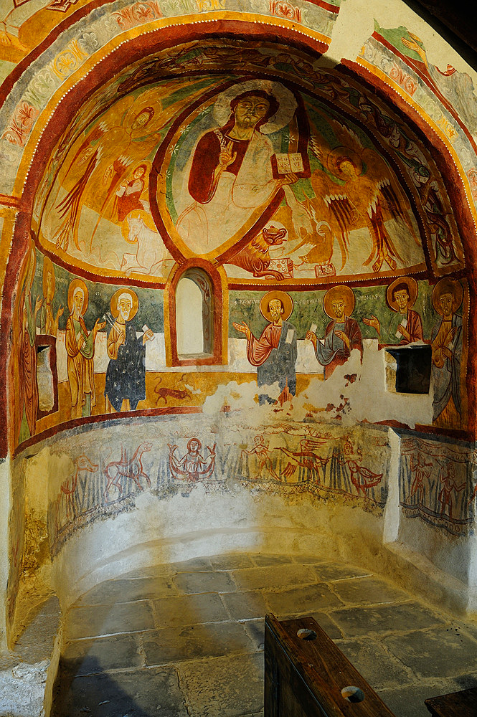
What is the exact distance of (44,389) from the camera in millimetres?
5223

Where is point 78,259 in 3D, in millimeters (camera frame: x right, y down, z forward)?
(-1866, -1151, 5906)

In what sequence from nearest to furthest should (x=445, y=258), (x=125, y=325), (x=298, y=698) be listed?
1. (x=298, y=698)
2. (x=445, y=258)
3. (x=125, y=325)

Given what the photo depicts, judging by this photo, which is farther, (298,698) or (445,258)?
(445,258)

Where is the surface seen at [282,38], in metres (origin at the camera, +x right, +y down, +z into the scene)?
(0.38, -2.77, 4.38)

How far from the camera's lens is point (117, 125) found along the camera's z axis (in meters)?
5.30

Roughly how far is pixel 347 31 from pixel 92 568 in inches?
247

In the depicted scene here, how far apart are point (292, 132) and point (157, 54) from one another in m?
2.50

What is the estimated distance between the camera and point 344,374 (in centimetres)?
723

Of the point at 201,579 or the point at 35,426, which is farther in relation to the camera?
the point at 201,579

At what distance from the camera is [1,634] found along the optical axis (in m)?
3.80

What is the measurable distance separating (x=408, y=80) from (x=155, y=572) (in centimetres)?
622

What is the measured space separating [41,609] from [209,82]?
17.9 feet

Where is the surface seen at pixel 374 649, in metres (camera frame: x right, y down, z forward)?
(1.30, 2.77, 4.82)

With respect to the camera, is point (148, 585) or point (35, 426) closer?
point (35, 426)

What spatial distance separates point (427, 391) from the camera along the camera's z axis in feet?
20.6

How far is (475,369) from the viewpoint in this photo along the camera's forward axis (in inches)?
211

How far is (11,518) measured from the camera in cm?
396

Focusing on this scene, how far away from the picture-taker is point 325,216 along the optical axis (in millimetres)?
7082

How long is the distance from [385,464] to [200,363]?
2897 millimetres

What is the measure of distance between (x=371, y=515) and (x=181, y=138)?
17.9 ft

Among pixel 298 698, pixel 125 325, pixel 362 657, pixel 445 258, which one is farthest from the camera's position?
pixel 125 325

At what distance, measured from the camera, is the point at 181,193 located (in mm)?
6852
